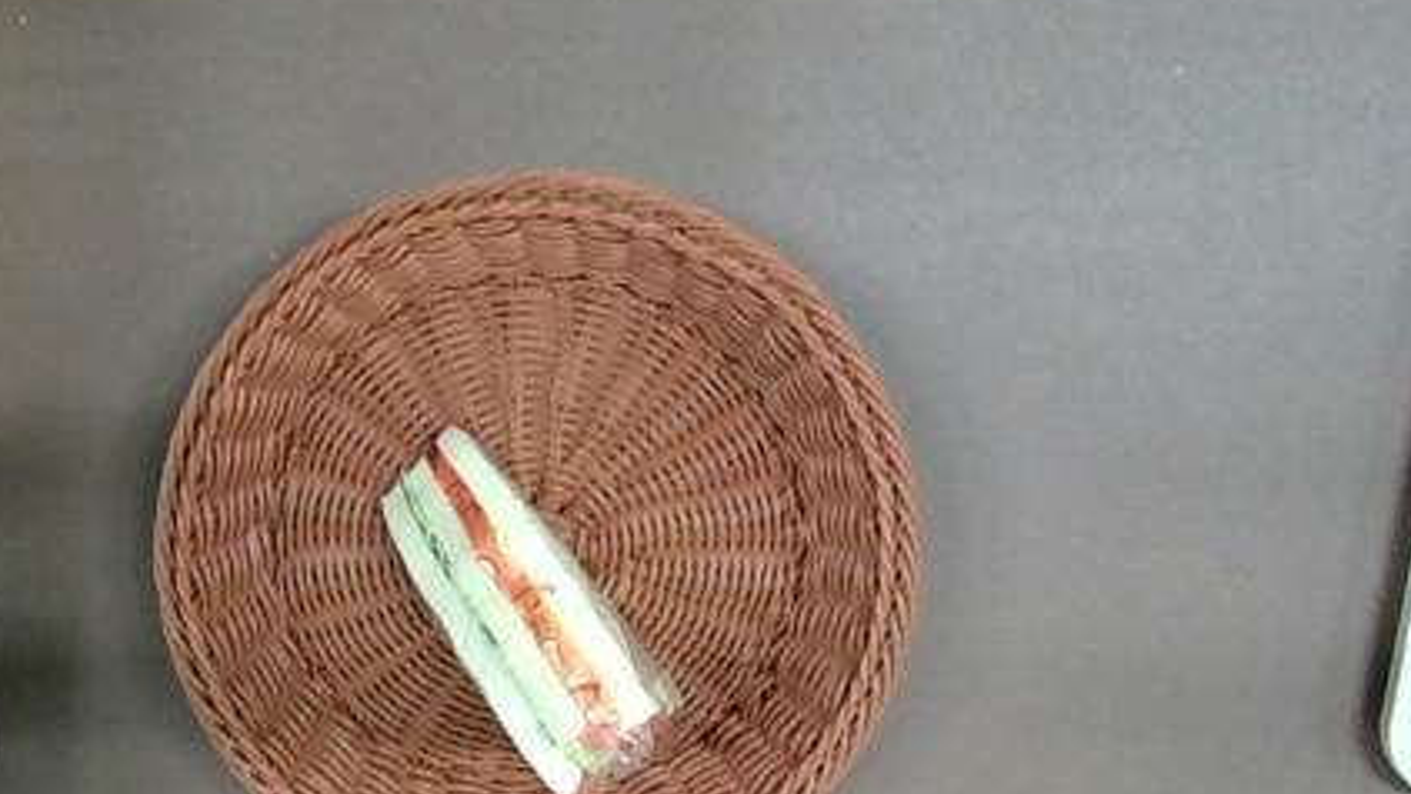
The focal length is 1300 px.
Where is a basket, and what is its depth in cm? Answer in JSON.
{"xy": [311, 688], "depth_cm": 54.9}
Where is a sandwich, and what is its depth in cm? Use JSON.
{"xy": [518, 612], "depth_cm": 46.5}
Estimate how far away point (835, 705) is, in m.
0.509
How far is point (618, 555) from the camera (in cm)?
53.6
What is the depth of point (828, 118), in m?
0.517
